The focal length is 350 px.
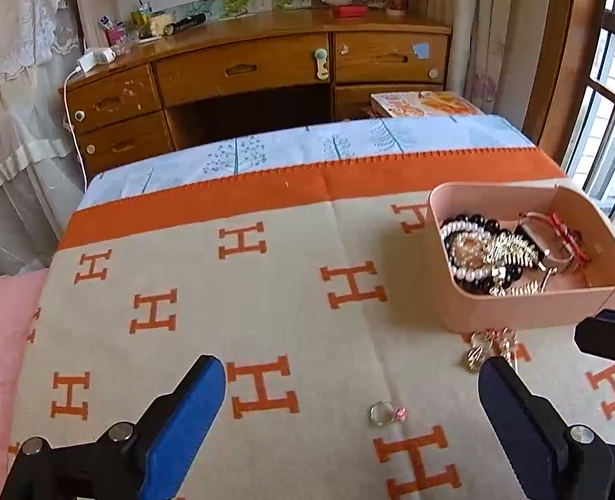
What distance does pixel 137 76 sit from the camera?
0.839m

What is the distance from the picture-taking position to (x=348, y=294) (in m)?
0.279

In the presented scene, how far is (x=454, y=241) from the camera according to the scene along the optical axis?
29.6cm

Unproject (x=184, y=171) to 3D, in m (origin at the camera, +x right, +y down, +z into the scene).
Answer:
(-0.165, -0.104, 0.440)

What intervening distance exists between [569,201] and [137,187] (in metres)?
0.518

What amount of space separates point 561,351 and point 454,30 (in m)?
0.931

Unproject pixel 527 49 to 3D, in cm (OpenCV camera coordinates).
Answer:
(55.8, -54.4, 68.1)

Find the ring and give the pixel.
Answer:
[387,414]

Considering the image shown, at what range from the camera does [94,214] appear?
40.1cm

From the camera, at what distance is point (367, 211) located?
0.347 meters

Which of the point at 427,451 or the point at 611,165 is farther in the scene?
the point at 611,165

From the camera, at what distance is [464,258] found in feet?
0.917

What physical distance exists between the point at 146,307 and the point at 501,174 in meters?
0.414

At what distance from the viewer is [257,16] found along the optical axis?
1085 millimetres

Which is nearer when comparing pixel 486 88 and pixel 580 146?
pixel 580 146

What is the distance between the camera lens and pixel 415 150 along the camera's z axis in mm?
425

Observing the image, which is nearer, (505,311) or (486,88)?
(505,311)

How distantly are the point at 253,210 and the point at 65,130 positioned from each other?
40.74 inches
